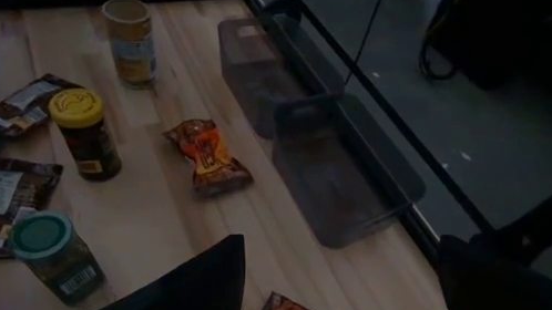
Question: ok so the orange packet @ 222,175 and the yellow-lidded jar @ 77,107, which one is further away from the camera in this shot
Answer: the orange packet

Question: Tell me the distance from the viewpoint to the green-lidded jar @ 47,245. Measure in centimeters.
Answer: roughly 28.3 cm

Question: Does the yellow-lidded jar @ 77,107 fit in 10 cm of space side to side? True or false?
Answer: true

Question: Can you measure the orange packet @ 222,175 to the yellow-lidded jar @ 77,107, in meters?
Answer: roughly 0.173 m

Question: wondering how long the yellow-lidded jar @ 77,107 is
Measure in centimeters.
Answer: roughly 11.1 cm

